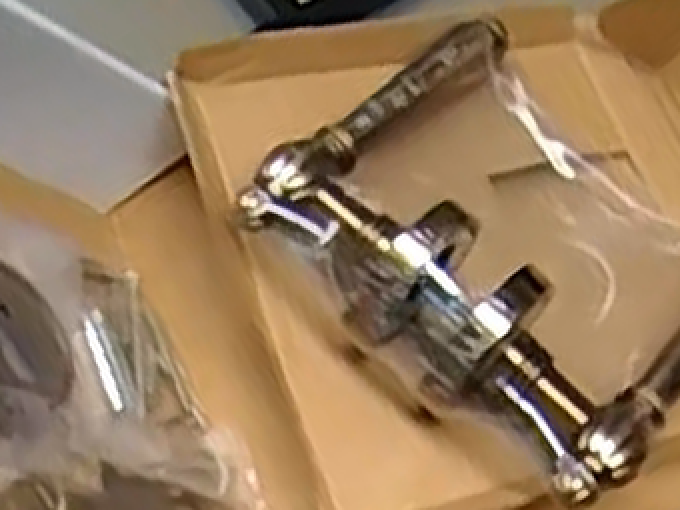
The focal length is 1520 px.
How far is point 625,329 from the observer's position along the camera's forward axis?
1.619 feet

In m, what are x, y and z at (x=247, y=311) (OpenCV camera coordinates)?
(-0.029, 0.018, 0.482)

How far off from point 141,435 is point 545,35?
0.732 feet

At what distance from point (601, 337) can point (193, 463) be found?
0.136m

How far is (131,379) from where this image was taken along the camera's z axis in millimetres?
480

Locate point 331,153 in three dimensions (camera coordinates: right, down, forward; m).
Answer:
(-0.003, -0.033, 0.487)

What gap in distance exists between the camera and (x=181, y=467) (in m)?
0.472

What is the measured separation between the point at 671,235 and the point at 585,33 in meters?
0.099

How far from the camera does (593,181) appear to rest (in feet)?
1.744

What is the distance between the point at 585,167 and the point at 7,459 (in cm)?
23.4

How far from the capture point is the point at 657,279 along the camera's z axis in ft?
1.672

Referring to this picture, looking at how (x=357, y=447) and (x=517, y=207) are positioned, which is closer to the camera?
(x=357, y=447)

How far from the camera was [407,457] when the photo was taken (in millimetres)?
475

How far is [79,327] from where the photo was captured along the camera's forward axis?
474 millimetres

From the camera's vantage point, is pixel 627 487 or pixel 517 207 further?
pixel 517 207

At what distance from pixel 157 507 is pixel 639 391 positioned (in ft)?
0.492

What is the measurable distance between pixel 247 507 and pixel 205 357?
0.052 metres

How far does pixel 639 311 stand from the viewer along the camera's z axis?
0.501 m

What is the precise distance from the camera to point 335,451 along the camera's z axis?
0.471 metres

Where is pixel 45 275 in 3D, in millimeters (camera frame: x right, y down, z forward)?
(-92, 6, 477)

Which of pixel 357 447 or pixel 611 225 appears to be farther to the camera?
pixel 611 225
